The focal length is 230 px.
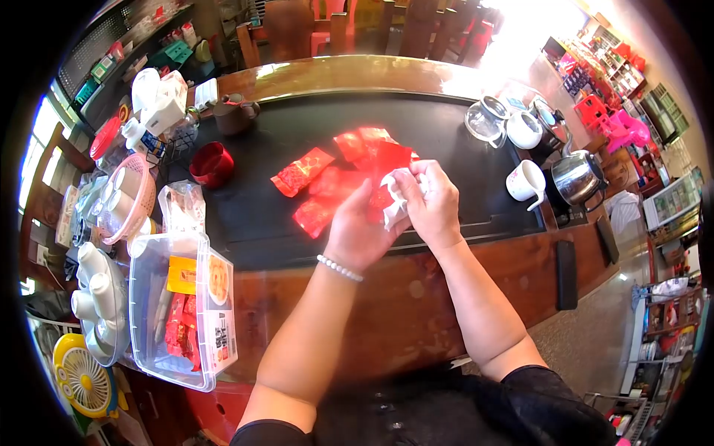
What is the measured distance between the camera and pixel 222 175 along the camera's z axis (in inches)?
14.22

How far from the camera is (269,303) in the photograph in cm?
32.1

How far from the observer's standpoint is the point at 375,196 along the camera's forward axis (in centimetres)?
30.1

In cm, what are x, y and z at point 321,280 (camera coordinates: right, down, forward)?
(-5.9, 5.6, 27.9)

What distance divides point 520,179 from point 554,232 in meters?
0.164

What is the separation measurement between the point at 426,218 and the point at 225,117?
439 millimetres

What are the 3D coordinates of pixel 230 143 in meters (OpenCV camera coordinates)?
(-0.308, -0.206, 0.413)

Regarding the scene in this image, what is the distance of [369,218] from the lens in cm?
30.0

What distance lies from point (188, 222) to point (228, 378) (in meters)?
0.265

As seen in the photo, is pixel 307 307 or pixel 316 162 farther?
pixel 316 162

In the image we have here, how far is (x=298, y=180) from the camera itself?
37.4cm

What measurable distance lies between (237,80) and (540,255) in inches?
86.51

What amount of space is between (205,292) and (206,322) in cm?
3.6

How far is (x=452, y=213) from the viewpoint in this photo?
0.957 ft

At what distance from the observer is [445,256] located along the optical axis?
0.302 m

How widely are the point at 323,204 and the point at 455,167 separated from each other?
0.281 meters

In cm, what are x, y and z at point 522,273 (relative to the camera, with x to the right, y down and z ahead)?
(29.8, 7.3, 36.8)

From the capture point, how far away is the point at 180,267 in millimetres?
265

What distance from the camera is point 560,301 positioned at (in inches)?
14.29

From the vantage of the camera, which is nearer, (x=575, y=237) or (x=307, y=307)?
(x=307, y=307)
